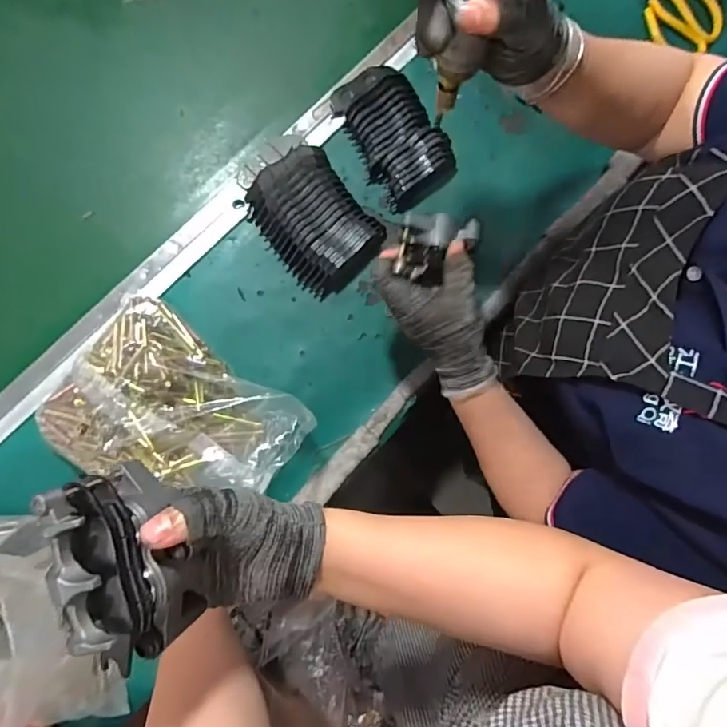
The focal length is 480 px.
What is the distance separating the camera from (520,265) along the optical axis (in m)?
0.574

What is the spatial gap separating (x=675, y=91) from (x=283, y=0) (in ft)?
1.439

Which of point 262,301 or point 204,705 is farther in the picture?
point 262,301

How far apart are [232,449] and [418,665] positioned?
1.180 feet

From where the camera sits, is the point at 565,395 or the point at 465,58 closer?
the point at 465,58

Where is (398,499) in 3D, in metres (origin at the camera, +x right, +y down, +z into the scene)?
(0.088, 0.344, 1.199)

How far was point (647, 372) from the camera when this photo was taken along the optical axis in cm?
36.9

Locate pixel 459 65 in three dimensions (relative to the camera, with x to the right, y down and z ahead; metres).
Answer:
(0.073, -0.225, 0.358)

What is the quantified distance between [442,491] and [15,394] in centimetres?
94.5

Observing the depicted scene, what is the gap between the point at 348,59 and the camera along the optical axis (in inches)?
22.75

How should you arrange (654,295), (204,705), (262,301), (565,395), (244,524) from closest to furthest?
(244,524)
(204,705)
(654,295)
(565,395)
(262,301)

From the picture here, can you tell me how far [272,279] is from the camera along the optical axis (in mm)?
541

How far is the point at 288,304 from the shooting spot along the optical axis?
0.542 metres

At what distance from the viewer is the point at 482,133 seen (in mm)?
588

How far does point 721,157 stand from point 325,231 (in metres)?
0.359

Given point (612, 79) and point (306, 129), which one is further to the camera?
point (306, 129)

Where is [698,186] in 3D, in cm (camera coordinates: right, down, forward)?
(27.5, -14.5, 39.1)

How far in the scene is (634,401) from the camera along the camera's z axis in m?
0.373

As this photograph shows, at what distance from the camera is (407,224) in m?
0.425

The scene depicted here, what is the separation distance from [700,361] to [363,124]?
41.3 cm

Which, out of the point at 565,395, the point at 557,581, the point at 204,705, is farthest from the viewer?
the point at 565,395

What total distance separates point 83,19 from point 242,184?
260 millimetres

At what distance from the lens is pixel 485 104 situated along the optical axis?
587mm
